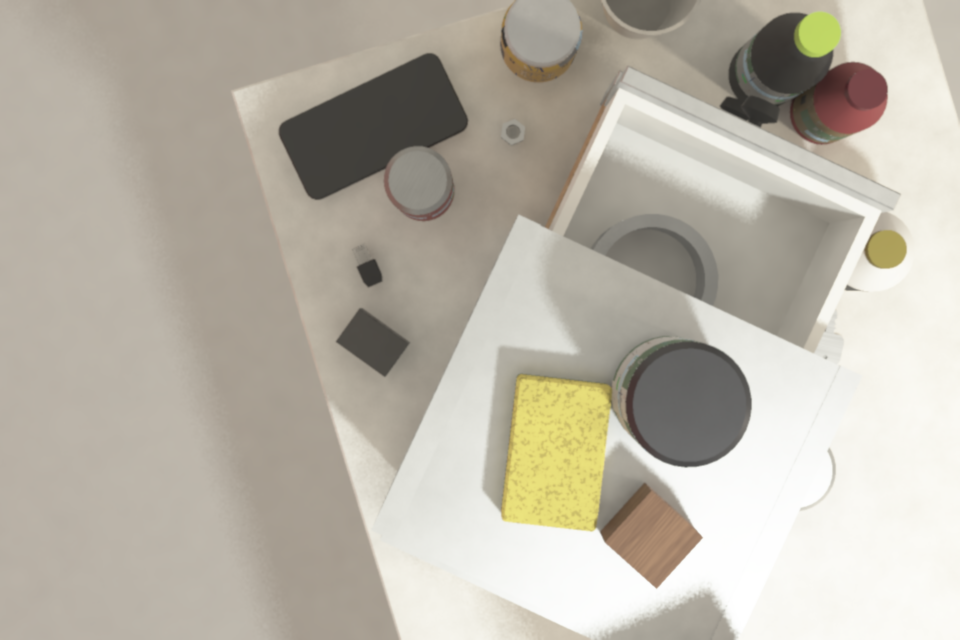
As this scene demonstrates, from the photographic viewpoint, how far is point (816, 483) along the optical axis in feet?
4.183

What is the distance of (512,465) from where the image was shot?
40.59 inches

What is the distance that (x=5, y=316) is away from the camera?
2.264m

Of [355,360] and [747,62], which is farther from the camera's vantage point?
[355,360]

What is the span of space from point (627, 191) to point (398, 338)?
0.257m

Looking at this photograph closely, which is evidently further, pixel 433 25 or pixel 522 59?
pixel 433 25

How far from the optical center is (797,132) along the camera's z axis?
138.8cm

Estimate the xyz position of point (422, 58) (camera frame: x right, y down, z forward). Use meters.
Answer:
(-0.049, -0.222, 1.381)

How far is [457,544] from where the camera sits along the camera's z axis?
106.0cm

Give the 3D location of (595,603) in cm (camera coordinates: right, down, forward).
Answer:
(7.5, 18.4, 106.1)

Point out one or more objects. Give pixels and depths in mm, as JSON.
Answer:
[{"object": "block", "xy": [372, 342], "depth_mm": 1361}, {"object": "phone", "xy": [372, 125], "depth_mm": 1383}]

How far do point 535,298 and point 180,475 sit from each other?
4.310ft

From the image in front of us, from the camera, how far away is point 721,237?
47.78 inches

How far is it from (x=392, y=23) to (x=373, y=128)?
90.8 cm

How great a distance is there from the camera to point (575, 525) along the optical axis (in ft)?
3.385

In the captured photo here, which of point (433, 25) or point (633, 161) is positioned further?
point (433, 25)

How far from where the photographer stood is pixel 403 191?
1258 mm

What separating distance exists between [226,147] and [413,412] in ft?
3.168
